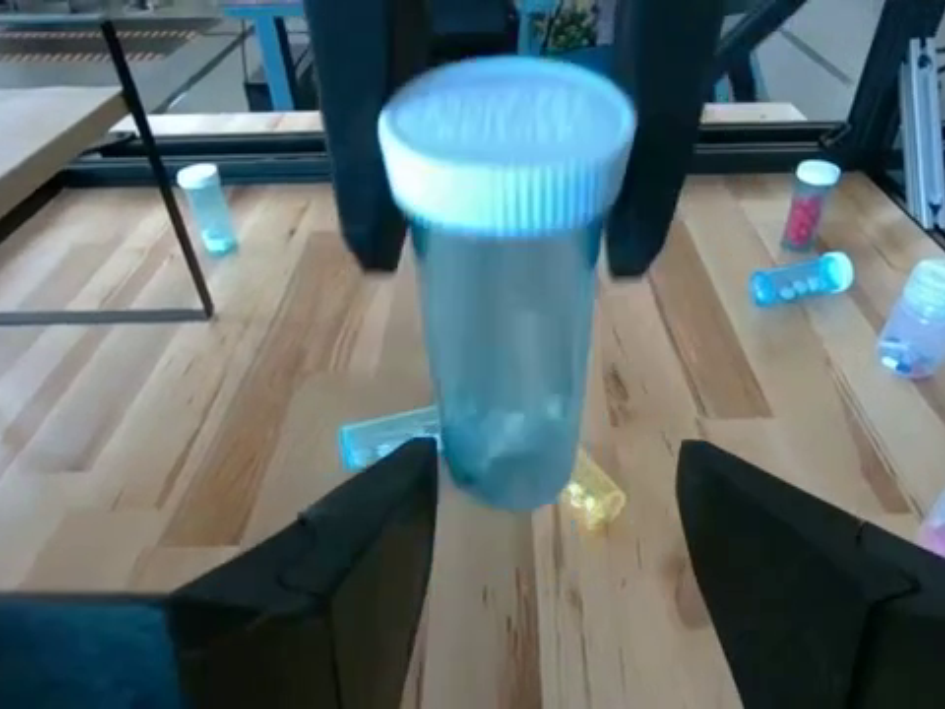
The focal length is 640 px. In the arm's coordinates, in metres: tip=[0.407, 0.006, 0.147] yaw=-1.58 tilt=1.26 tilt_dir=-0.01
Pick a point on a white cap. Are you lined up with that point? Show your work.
White cap: at (493, 160)
Going straight down, the gripper lands at: (570, 470)
Offset right in the picture ~ -0.010 m
Offset up in the picture ~ 0.001 m
Picture right, in the arm's axes = (cos(yaw), sin(yaw)) = (cos(-1.58), sin(-1.58)) = (-0.009, -1.000)
Picture up, in the arm's axes = (-sin(yaw), cos(yaw)) = (1.000, -0.009)
Move = offset right * picture right + offset up * picture up = -0.010 * (-0.009, -1.000) + 0.001 * (1.000, -0.009) = (0.001, 0.010) m
New position = tip + move = (0.407, 0.006) + (0.001, 0.010) = (0.408, 0.016) m
Length of the move = sqrt(0.001**2 + 0.010**2) = 0.010 m
Lined up (within 0.02 m)? 0.010 < 0.02, so yes
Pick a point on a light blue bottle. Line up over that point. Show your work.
Light blue bottle: at (199, 176)
Going straight down, the gripper lands at: (570, 470)
Offset right in the picture ~ -0.231 m
Offset up in the picture ~ 0.357 m
Picture right, in the arm's axes = (cos(yaw), sin(yaw)) = (cos(-1.58), sin(-1.58)) = (-0.009, -1.000)
Picture up, in the arm's axes = (-sin(yaw), cos(yaw)) = (1.000, -0.009)
Move = offset right * picture right + offset up * picture up = -0.231 * (-0.009, -1.000) + 0.357 * (1.000, -0.009) = (0.359, 0.228) m
New position = tip + move = (0.407, 0.006) + (0.359, 0.228) = (0.766, 0.234) m
Length of the move = sqrt(0.359**2 + 0.228**2) = 0.425 m
Lined up before moving (within 0.02 m)? 0.425 >= 0.02, so no
